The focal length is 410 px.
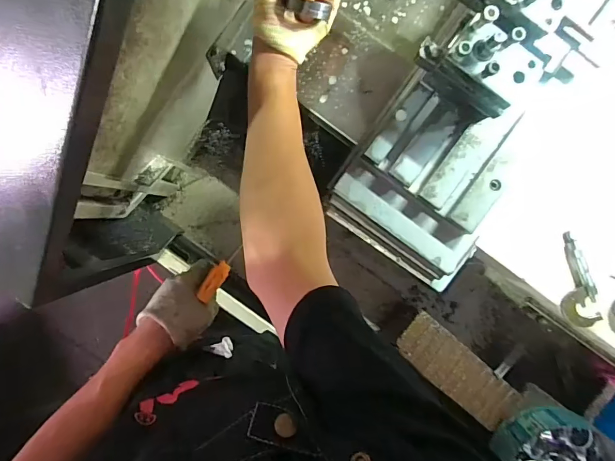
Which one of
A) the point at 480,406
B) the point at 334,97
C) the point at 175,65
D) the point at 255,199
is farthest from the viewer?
the point at 480,406

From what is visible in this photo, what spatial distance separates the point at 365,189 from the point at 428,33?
0.914ft

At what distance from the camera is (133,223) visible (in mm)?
670

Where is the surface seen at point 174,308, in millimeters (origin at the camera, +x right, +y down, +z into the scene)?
(-157, 92, 476)

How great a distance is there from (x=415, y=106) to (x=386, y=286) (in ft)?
1.352

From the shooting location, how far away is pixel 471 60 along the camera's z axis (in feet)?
1.558

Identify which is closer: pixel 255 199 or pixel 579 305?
pixel 255 199

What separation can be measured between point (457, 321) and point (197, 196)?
59.4cm

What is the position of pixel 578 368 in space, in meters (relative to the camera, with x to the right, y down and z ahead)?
(0.522, 0.269, 0.830)

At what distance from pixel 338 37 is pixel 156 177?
351 mm

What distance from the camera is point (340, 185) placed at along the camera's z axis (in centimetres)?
56.7

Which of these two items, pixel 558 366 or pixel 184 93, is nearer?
pixel 184 93

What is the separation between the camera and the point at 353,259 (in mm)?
869

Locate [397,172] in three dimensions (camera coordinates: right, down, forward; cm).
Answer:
(11.7, -7.6, 55.2)

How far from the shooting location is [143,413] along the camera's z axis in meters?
0.388

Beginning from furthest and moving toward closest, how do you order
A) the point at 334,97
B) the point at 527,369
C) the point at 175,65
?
the point at 527,369, the point at 334,97, the point at 175,65

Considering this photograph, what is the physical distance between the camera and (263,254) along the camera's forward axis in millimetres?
415

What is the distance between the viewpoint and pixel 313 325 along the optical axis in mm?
340

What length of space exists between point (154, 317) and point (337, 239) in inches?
18.57

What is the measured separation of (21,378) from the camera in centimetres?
141.1

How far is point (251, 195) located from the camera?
0.420 meters

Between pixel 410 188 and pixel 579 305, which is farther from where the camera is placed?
pixel 579 305

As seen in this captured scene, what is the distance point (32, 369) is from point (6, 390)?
0.101 m
